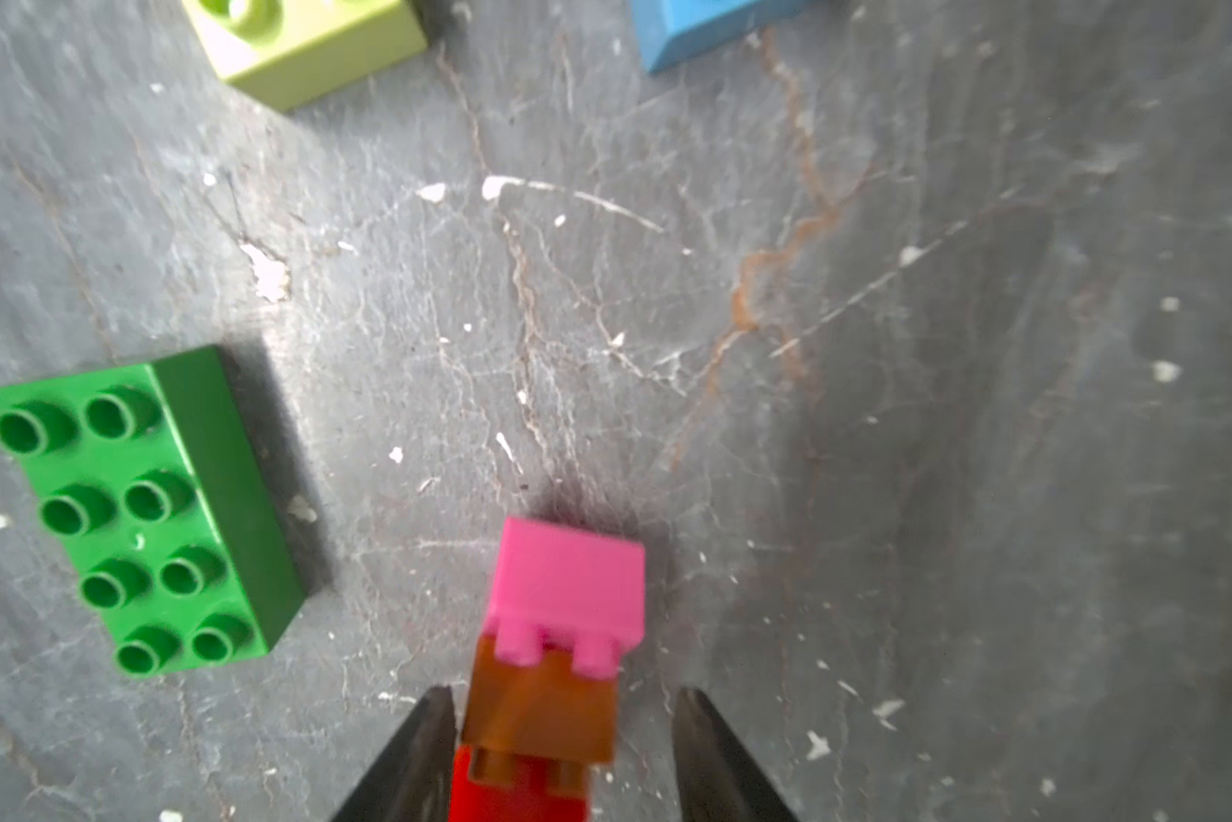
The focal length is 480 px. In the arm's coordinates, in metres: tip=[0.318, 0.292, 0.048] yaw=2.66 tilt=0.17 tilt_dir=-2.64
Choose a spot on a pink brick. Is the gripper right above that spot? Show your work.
Pink brick: at (570, 578)
Spot straight below the gripper: (573, 704)
Offset right in the picture: about 0.001 m
Offset up in the picture: about 0.021 m
Picture right, in the arm's axes = (cos(yaw), sin(yaw)) = (cos(2.66), sin(2.66)) = (-0.886, 0.463)
Picture up, in the arm's axes = (-sin(yaw), cos(yaw)) = (-0.463, -0.886)
Move = offset right * picture right + offset up * picture up = 0.001 * (-0.886, 0.463) + 0.021 * (-0.463, -0.886) = (-0.011, -0.018) m
New position = tip + move = (0.318, 0.292) + (-0.011, -0.018) = (0.307, 0.274) m
Distance to move = sqrt((-0.011)^2 + (-0.018)^2) = 0.021 m
Lined up (within 0.02 m)? 0.021 >= 0.02, so no
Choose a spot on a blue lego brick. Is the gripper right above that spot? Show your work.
Blue lego brick: at (704, 31)
Spot straight below the gripper: (573, 704)
Offset right in the picture: about 0.024 m
Offset up in the picture: about 0.114 m
Picture right, in the arm's axes = (cos(yaw), sin(yaw)) = (cos(2.66), sin(2.66)) = (-0.886, 0.463)
Picture up, in the arm's axes = (-sin(yaw), cos(yaw)) = (-0.463, -0.886)
Move = offset right * picture right + offset up * picture up = 0.024 * (-0.886, 0.463) + 0.114 * (-0.463, -0.886) = (-0.074, -0.090) m
New position = tip + move = (0.318, 0.292) + (-0.074, -0.090) = (0.244, 0.202) m
Distance to move = sqrt((-0.074)^2 + (-0.090)^2) = 0.117 m
Lined up (within 0.02 m)? 0.117 >= 0.02, so no
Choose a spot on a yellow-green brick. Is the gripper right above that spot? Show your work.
Yellow-green brick: at (287, 49)
Spot straight below the gripper: (573, 704)
Offset right in the picture: about -0.044 m
Offset up in the picture: about 0.108 m
Picture right, in the arm's axes = (cos(yaw), sin(yaw)) = (cos(2.66), sin(2.66)) = (-0.886, 0.463)
Picture up, in the arm's axes = (-sin(yaw), cos(yaw)) = (-0.463, -0.886)
Move = offset right * picture right + offset up * picture up = -0.044 * (-0.886, 0.463) + 0.108 * (-0.463, -0.886) = (-0.011, -0.116) m
New position = tip + move = (0.318, 0.292) + (-0.011, -0.116) = (0.307, 0.176) m
Distance to move = sqrt((-0.011)^2 + (-0.116)^2) = 0.117 m
Lined up (within 0.02 m)? 0.117 >= 0.02, so no
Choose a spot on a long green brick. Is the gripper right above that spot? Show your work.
Long green brick: at (128, 445)
Spot straight below the gripper: (573, 704)
Offset right in the picture: about -0.085 m
Offset up in the picture: about 0.046 m
Picture right, in the arm's axes = (cos(yaw), sin(yaw)) = (cos(2.66), sin(2.66)) = (-0.886, 0.463)
Picture up, in the arm's axes = (-sin(yaw), cos(yaw)) = (-0.463, -0.886)
Move = offset right * picture right + offset up * picture up = -0.085 * (-0.886, 0.463) + 0.046 * (-0.463, -0.886) = (0.054, -0.080) m
New position = tip + move = (0.318, 0.292) + (0.054, -0.080) = (0.372, 0.212) m
Distance to move = sqrt(0.054^2 + (-0.080)^2) = 0.097 m
Lined up (within 0.02 m)? 0.097 >= 0.02, so no
